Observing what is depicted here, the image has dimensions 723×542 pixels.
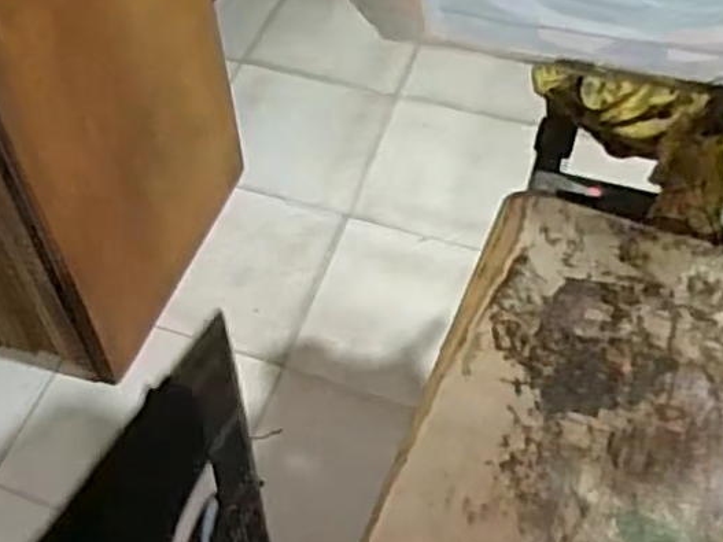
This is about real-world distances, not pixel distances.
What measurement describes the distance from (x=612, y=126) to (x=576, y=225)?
0.347 feet

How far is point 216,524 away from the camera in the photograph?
3.359 ft

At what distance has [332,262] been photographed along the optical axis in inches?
70.85

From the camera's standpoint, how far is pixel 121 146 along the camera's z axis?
4.491 ft

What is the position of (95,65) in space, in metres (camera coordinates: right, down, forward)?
(-0.402, -0.309, 1.252)

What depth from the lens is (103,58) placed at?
126.9cm

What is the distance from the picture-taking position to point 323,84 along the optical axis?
208.9 centimetres

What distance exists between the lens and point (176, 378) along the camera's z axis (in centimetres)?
90.9

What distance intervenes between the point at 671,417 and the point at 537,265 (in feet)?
0.574

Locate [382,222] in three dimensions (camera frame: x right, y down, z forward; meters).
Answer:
(0.035, -0.103, 1.910)

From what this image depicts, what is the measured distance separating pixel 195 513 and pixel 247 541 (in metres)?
0.176

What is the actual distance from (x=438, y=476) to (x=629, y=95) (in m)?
0.411

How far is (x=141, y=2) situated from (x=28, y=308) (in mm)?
565

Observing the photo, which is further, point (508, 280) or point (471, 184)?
point (471, 184)

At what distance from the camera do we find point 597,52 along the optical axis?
64.4 centimetres

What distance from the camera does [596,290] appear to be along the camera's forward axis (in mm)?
807

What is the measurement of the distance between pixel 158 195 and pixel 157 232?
3.08 inches

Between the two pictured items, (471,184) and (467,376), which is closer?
(467,376)

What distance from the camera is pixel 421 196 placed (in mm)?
1949

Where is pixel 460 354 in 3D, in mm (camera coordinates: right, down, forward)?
(80, 72, 756)
